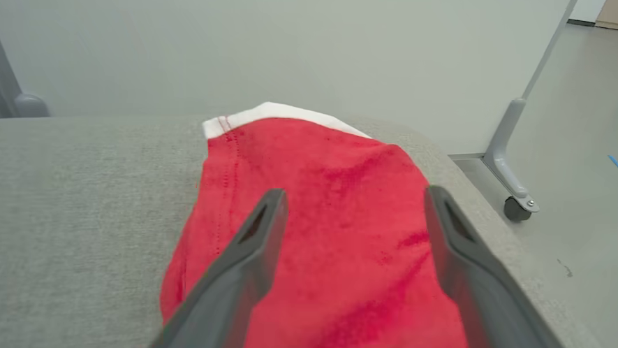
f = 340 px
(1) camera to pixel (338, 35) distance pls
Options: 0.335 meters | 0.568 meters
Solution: 0.568 meters
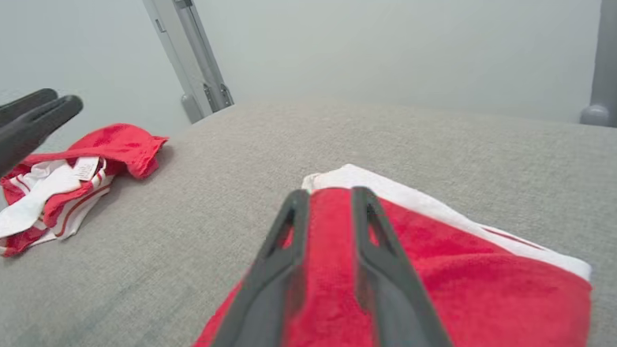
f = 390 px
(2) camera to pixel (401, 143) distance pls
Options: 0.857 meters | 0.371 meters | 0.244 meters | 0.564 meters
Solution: 0.371 meters
